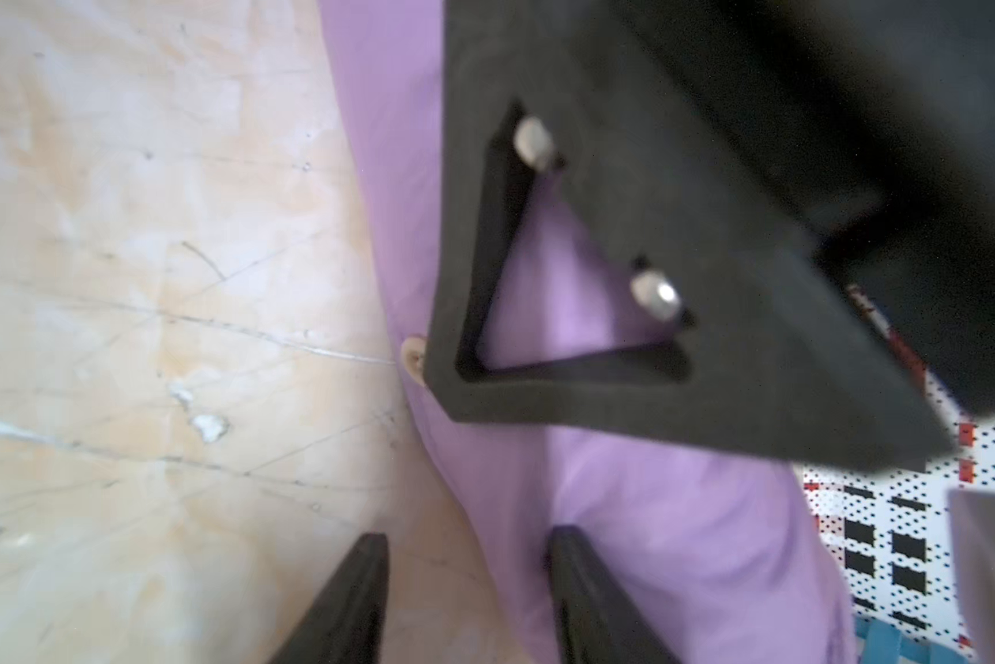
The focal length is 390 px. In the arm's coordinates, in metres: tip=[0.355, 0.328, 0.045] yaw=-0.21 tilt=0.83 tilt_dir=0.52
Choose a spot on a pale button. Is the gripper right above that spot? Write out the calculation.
Pale button: at (412, 352)
Going straight down, the gripper lands at: (398, 522)
Error right in the image ≈ -0.007 m (as if seen from straight overhead; perspective puts the point's pixel right of the landing spot)
Error up in the image ≈ 0.049 m
Image right, in the arm's axes = (cos(yaw), sin(yaw)) = (cos(-0.21), sin(-0.21)) = (0.978, -0.208)
Image up, in the arm's axes = (-sin(yaw), cos(yaw)) = (0.208, 0.978)
Move = error right × image right + error up × image up = -0.007 × (0.978, -0.208) + 0.049 × (0.208, 0.978) = (0.003, 0.049) m
Target = tip + move = (0.355, 0.328) + (0.003, 0.049) = (0.358, 0.377) m
Length of the move = √(0.003² + 0.049²) = 0.049 m
Lined up (within 0.02 m)? 0.049 ≥ 0.02, so no
